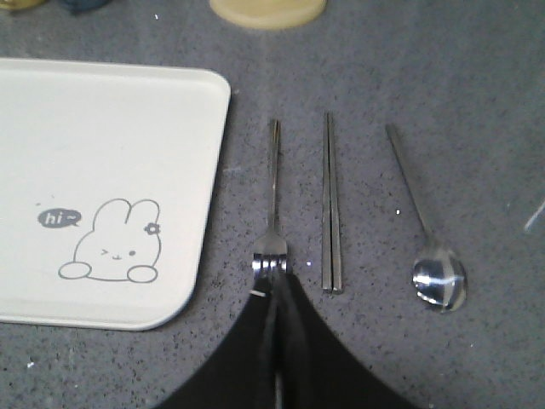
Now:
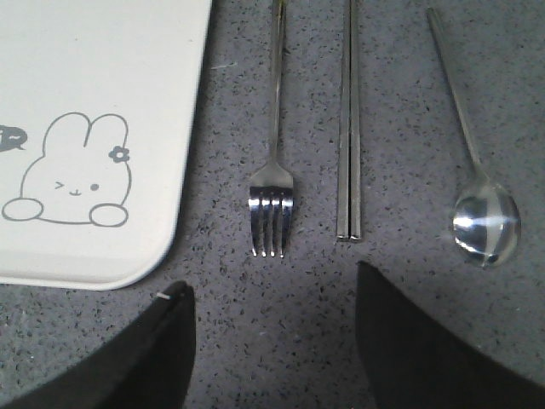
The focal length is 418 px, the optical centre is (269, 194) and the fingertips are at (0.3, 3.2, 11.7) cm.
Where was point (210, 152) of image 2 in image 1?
[222, 226]
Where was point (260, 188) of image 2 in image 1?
[261, 252]
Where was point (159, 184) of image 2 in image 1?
[182, 250]
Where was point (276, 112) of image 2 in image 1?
[273, 196]
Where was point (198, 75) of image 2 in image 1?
[214, 170]
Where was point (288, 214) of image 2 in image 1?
[283, 272]
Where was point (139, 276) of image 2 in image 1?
[165, 320]
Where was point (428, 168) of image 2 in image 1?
[393, 237]
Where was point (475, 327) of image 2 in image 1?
[437, 359]
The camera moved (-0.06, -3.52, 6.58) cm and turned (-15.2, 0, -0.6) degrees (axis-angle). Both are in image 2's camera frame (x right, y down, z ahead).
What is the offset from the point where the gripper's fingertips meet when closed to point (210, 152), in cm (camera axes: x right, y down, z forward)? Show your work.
Match in image 1: (222, 226)
Lens distortion: small
Corrected for the turn = (222, 226) rotated by (15.2, 0, 0.6) degrees = (222, 114)
Parallax in y = 114 − 152 = -38 px
Pixels from centre = 114 − 194 = -80 px
Depth = (focal length × move down − pixels from centre × move ahead) ÷ parallax = (418 × (-3.52) − (-80) × 6.58) ÷ (-38) = (-1471.36 − (-526.4)) ÷ (-38) = -944.96 ÷ (-38) = 24.9 cm
Right of the camera = (x − centre x) × depth ÷ focal length = (210 − 269) × 24.9 ÷ 418 = -3.5 cm
Down from the camera = (y − centre y) × depth ÷ focal length = (152 − 194) × 24.9 ÷ 418 = -2.5 cm
From the fingertips = (right, down, depth) − fingertips = (-3.5, -2.5, 24.9) − (0.3, 3.2, 11.7) = (-3.8, -5.7, 13.2) cm
Between the fingers? no
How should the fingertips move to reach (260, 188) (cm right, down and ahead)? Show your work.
Match in image 1: (261, 252)
Lens distortion: small
Corrected for the turn = (261, 252) rotated by (15.2, 0, 0.6) degrees = (261, 140)
Parallax in y = 140 − 188 = -48 px
Pixels from centre = 140 − 194 = -54 px
Depth = (focal length × move down − pixels from centre × move ahead) ÷ parallax = (418 × (-3.52) − (-54) × 6.58) ÷ (-48) = (-1471.36 − (-355.32)) ÷ (-48) = -1116.04 ÷ (-48) = 23.3 cm
Right of the camera = (x − centre x) × depth ÷ focal length = (260 − 269) × 23.3 ÷ 418 = -0.5 cm
Down from the camera = (y − centre y) × depth ÷ focal length = (188 − 194) × 23.3 ÷ 418 = -0.3 cm
From the fingertips = (right, down, depth) − fingertips = (-0.5, -0.3, 23.3) − (0.3, 3.2, 11.7) = (-0.8, -3.5, 11.6) cm
Between the fingers? no
